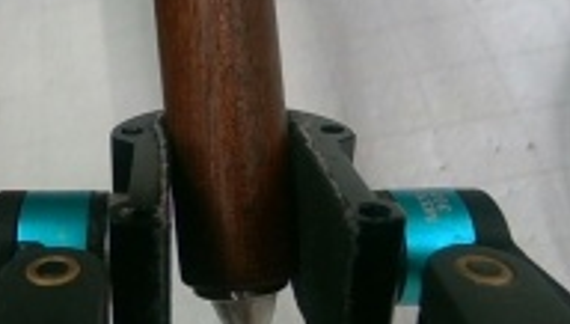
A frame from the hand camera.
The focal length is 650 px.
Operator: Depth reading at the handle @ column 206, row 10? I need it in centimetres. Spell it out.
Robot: Nine centimetres.
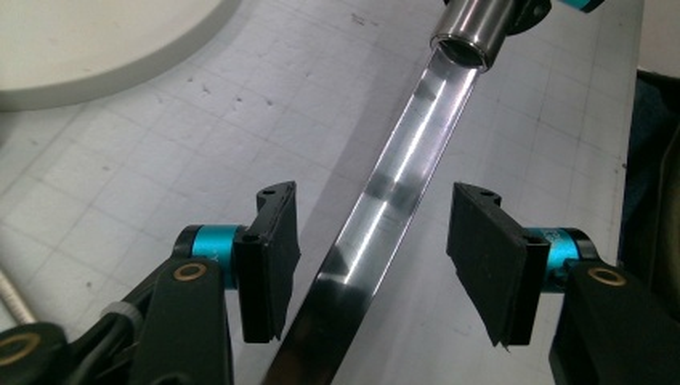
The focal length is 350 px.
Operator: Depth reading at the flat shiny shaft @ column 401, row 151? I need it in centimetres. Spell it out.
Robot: Ten centimetres.
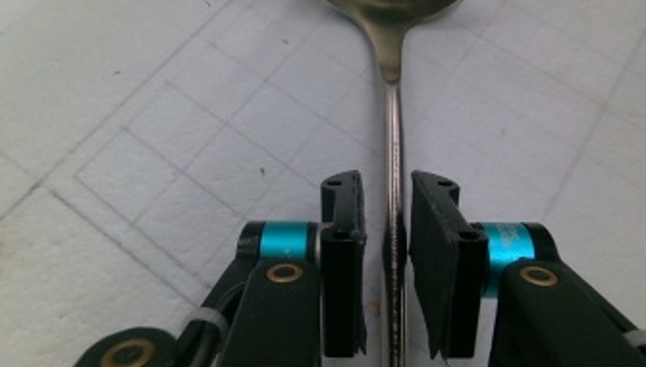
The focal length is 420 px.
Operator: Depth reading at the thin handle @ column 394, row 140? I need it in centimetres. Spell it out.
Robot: Thirteen centimetres.
